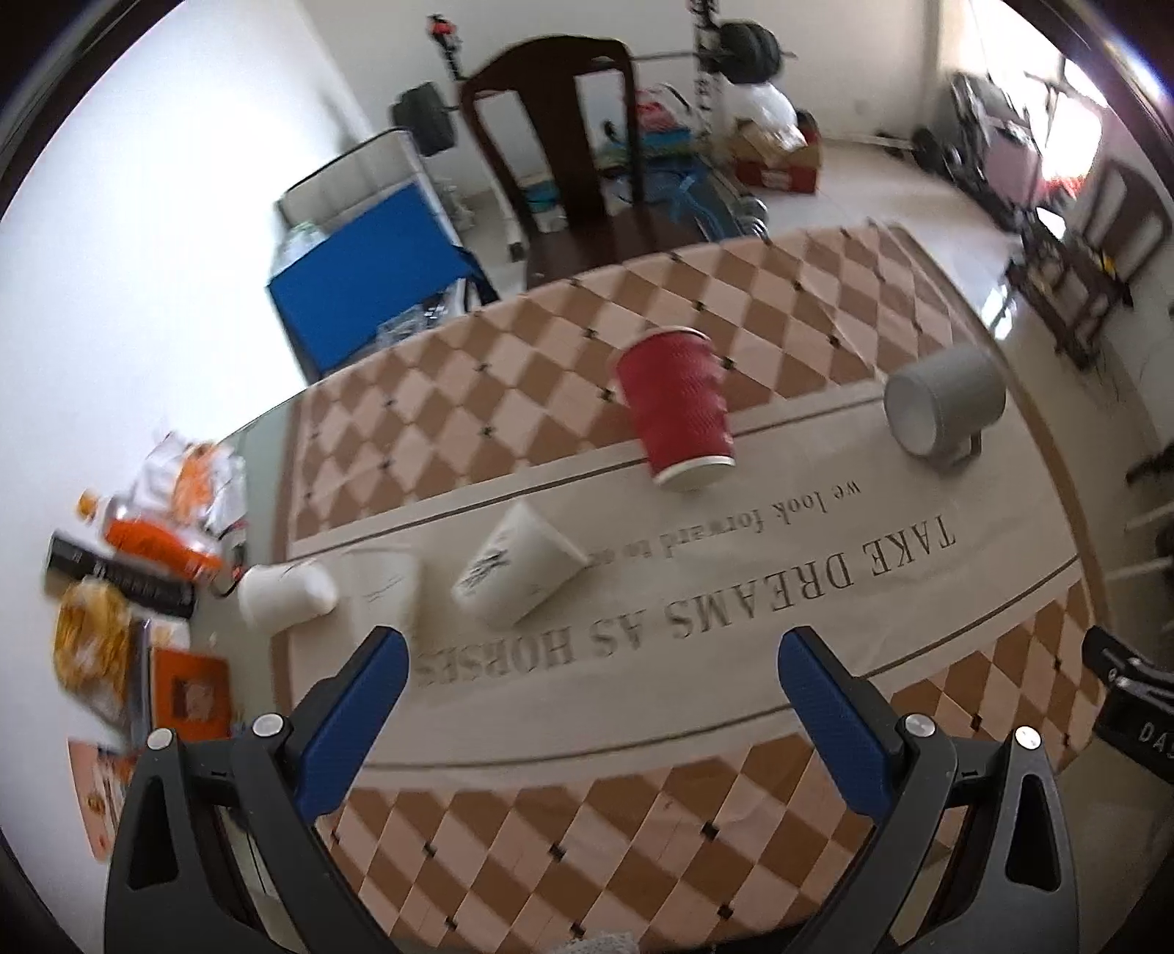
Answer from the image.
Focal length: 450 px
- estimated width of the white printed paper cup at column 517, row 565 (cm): 6.6
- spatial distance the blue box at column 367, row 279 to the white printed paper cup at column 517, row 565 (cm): 96.5
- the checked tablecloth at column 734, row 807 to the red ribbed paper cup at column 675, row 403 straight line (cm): 32.3
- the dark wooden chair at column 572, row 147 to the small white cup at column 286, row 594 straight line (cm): 111.8
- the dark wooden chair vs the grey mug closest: grey mug
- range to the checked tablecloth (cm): 27.6
